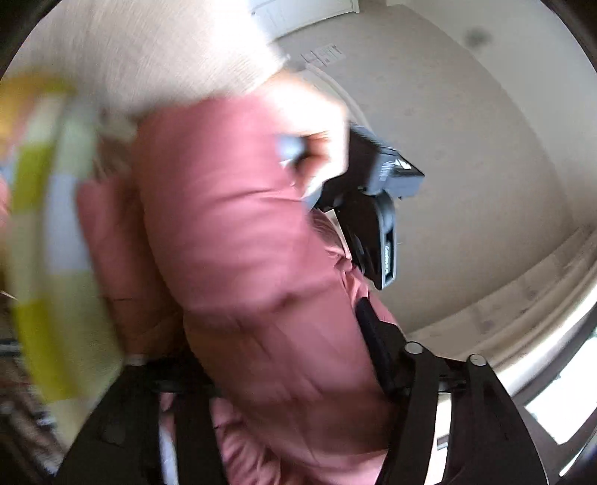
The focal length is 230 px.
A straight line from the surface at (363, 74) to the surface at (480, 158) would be 106.7 cm long.
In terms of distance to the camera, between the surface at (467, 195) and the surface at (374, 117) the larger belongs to the surface at (374, 117).
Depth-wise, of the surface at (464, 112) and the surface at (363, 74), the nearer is the surface at (464, 112).
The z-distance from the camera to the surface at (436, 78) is 118.8 cm.
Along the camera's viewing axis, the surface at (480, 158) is 110.2 cm out.
